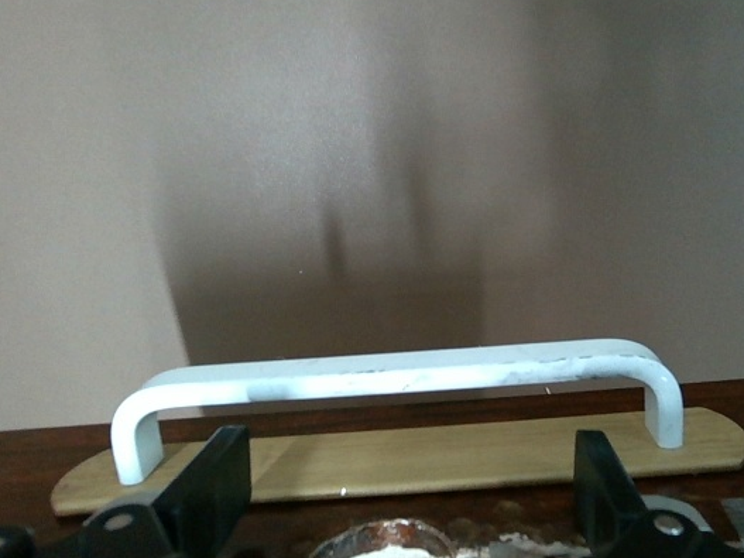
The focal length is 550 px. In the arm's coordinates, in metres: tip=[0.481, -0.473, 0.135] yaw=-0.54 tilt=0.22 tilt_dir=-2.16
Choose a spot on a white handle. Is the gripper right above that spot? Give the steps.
White handle: pixel (597, 358)
Going straight down, the gripper lands at: (411, 443)
Offset right in the picture: about 0.053 m
Offset up in the picture: about 0.030 m
Picture right, in the arm's axes = (cos(yaw), sin(yaw)) = (cos(-0.54), sin(-0.54)) = (0.858, -0.514)
Picture up, in the arm's axes = (-sin(yaw), cos(yaw)) = (0.514, 0.858)
Move = offset right * picture right + offset up * picture up = 0.053 * (0.858, -0.514) + 0.030 * (0.514, 0.858) = (0.061, -0.002) m
Goal = tip + move = (0.481, -0.473) + (0.061, -0.002) = (0.542, -0.475) m
Length of the move = sqrt(0.061^2 + (-0.002)^2) = 0.061 m
Lined up (within 0.02 m)? 0.061 >= 0.02, so no
